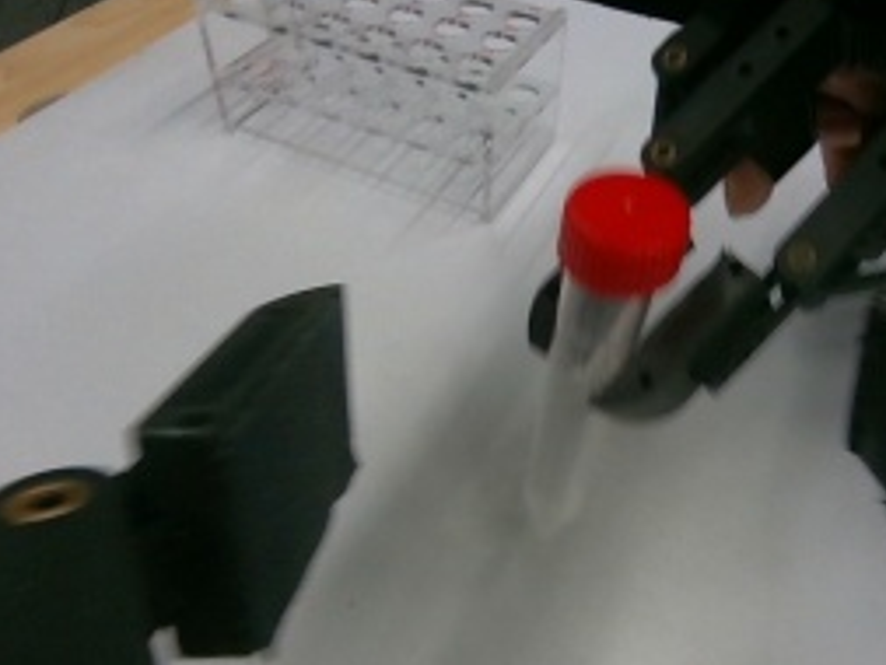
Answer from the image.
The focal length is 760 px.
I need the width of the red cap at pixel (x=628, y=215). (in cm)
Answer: 2.1 cm.
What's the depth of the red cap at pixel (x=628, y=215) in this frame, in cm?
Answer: 12.7 cm.
